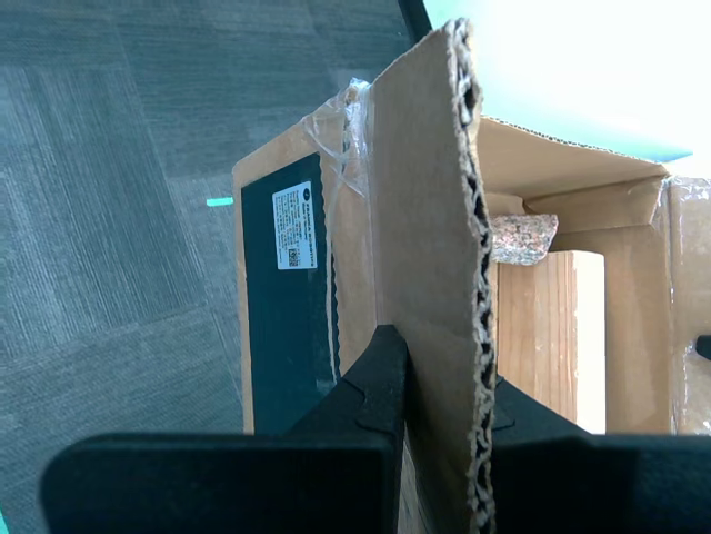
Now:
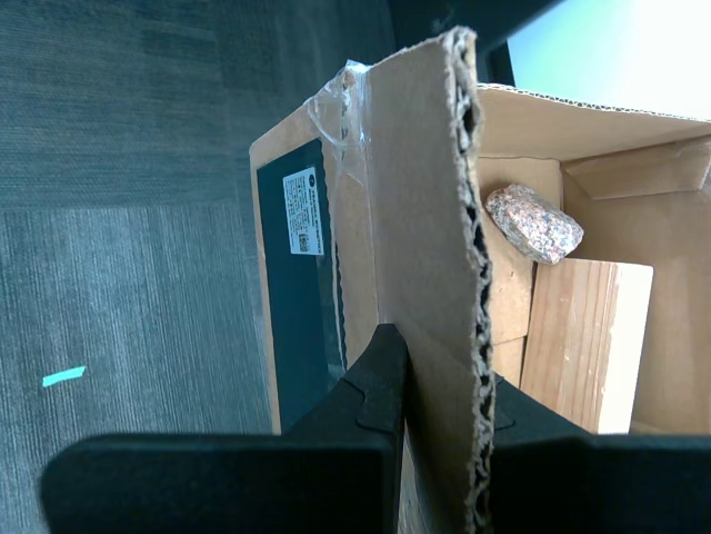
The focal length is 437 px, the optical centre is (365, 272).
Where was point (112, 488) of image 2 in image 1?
on the gripper
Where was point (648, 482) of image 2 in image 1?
on the gripper
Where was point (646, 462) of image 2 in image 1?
on the gripper
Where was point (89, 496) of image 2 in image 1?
on the gripper
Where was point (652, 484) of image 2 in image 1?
on the gripper
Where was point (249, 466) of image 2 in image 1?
on the gripper
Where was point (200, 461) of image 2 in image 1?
on the gripper
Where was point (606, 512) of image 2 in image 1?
on the gripper
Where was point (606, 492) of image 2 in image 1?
on the gripper
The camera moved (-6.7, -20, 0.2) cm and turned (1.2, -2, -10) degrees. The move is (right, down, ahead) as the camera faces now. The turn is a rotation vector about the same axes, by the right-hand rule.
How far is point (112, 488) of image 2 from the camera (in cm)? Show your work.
Match in image 1: it moves with the camera, so can't triangulate
Depth ≈ 3.4 cm
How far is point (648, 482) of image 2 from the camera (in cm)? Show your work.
Match in image 1: it moves with the camera, so can't triangulate
Depth ≈ 3.5 cm
